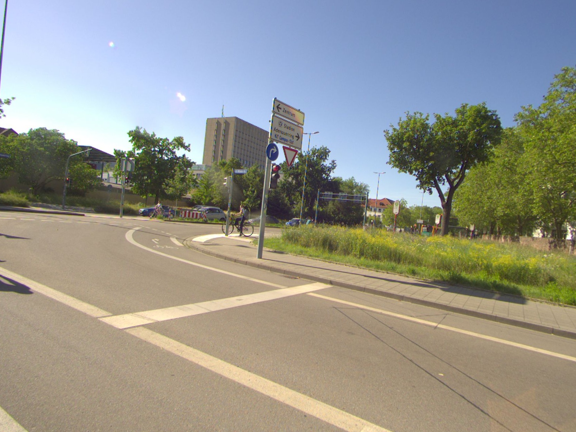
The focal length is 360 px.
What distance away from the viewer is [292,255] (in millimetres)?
13866

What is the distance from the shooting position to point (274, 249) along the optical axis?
1478cm

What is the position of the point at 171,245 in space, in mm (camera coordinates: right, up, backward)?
(-4614, -1127, -14238)

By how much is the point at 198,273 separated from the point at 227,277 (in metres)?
0.75

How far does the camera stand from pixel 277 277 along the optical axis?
32.2 ft

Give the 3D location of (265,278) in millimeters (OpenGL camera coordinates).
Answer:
(-585, -1581, -9300)

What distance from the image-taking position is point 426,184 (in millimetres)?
24835

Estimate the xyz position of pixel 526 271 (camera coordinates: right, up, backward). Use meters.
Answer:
(7.86, -1.76, -11.38)

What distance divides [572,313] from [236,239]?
44.3 feet

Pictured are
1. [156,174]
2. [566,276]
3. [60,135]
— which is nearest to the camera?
[566,276]

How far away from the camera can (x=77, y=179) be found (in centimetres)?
4062

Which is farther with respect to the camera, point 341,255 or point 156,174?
point 156,174

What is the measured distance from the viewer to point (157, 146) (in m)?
56.0

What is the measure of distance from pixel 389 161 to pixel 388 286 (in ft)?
61.6

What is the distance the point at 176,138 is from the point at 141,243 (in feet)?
150

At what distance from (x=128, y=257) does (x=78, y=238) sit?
13.6 feet

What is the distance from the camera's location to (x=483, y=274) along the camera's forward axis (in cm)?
1107

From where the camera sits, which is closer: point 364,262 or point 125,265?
point 125,265

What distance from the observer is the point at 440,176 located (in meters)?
24.6

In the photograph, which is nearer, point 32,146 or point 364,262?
point 364,262

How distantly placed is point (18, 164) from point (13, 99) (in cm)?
2744

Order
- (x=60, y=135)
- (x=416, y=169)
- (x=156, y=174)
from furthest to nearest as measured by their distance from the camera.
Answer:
1. (x=156, y=174)
2. (x=60, y=135)
3. (x=416, y=169)

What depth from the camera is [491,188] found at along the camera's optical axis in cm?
4460
